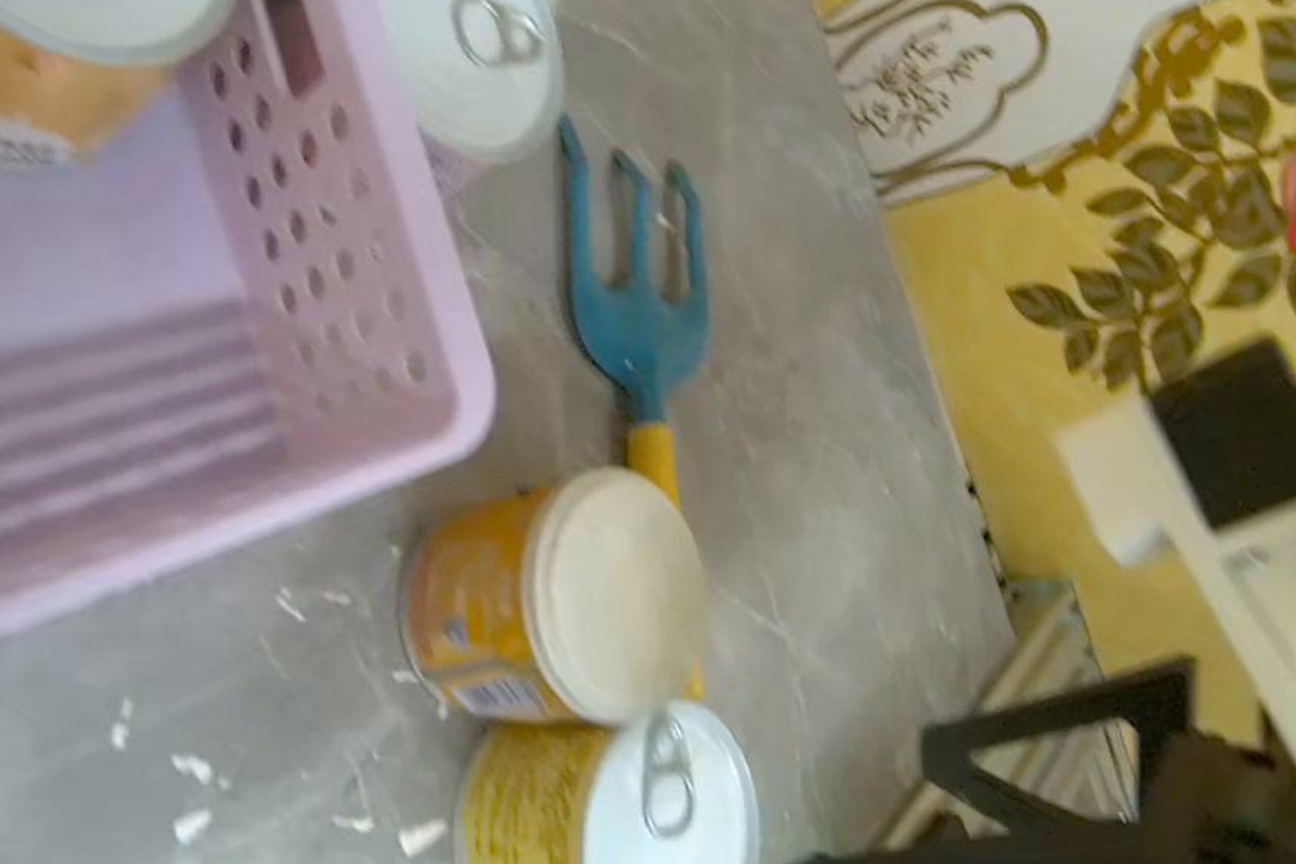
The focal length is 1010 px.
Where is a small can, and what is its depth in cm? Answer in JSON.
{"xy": [554, 599], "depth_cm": 26.9}
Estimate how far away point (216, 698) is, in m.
0.275
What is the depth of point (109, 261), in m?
0.273
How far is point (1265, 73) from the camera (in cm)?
50.4
